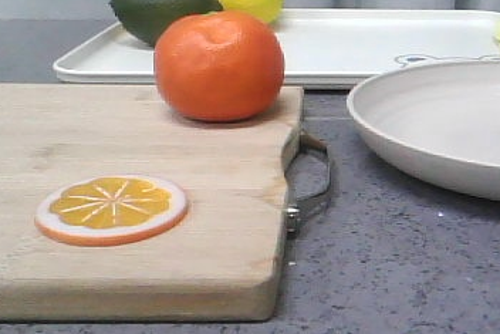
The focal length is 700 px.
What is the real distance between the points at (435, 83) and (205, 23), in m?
0.16
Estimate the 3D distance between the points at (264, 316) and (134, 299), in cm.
4.4
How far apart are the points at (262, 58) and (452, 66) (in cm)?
14.8
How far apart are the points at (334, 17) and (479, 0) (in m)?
0.17
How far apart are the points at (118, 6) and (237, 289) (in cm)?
43.5
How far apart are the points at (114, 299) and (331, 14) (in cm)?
54.4
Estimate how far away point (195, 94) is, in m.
0.36
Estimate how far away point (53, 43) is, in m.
0.77
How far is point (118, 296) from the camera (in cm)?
23.1
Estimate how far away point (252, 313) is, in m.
0.23
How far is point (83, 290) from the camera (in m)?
0.23
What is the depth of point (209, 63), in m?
0.35
